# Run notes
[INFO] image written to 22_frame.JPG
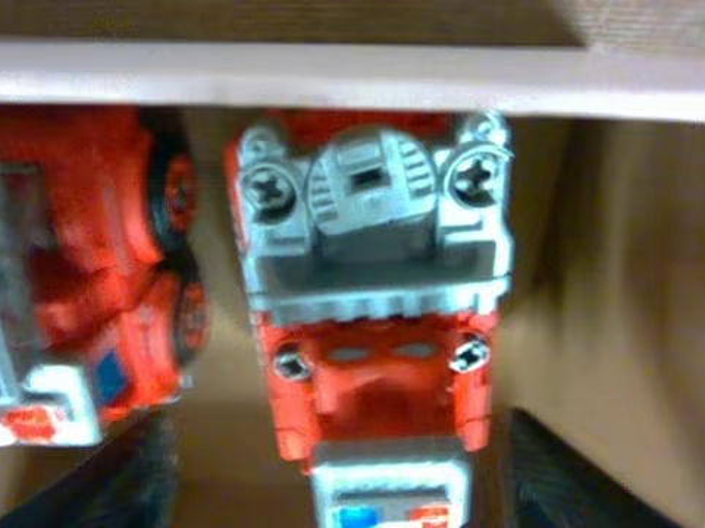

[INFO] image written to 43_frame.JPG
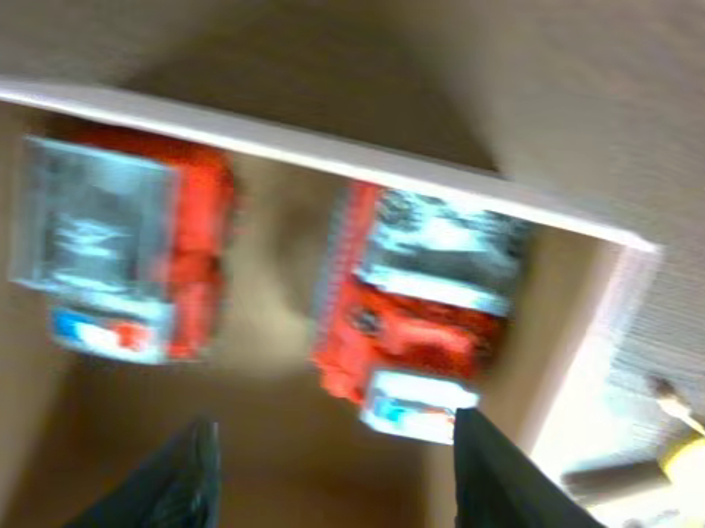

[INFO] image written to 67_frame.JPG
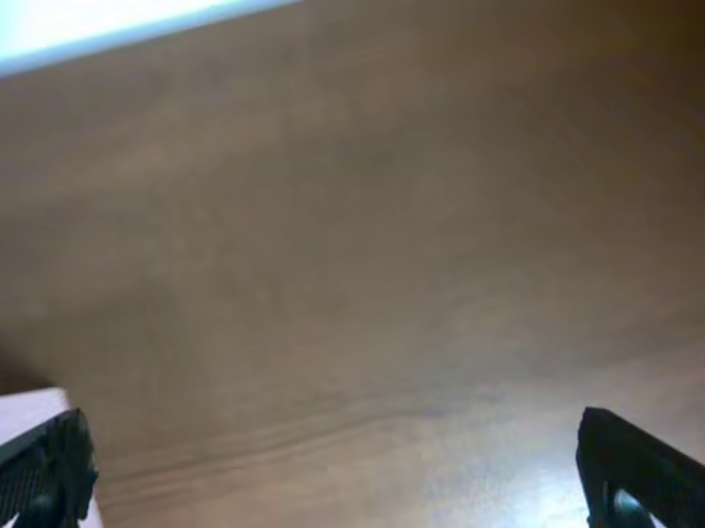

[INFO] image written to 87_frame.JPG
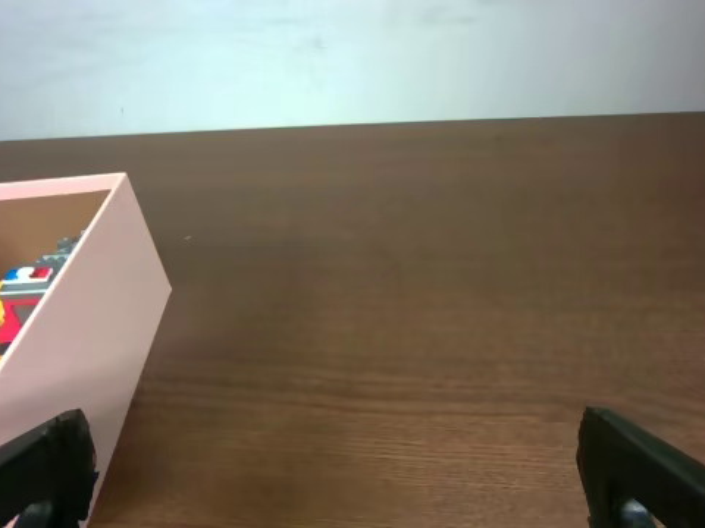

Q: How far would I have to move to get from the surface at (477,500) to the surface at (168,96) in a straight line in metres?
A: 0.569
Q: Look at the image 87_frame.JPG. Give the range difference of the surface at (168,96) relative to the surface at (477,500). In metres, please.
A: 0.356
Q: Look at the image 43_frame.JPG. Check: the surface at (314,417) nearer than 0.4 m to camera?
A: yes
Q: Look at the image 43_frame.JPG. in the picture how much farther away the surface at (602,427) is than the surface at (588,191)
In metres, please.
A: 0.046
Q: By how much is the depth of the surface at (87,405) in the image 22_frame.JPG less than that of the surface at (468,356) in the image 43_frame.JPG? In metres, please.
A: 0.073
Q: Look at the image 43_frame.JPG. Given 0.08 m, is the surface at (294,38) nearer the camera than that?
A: no
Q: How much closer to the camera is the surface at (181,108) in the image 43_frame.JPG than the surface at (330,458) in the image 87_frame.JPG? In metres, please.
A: 0.061
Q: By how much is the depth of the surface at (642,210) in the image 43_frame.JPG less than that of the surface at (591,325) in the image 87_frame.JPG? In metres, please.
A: 0.086
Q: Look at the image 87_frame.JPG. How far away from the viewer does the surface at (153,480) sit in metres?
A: 0.248
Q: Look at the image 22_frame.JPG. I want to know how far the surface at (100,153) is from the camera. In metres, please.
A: 0.106
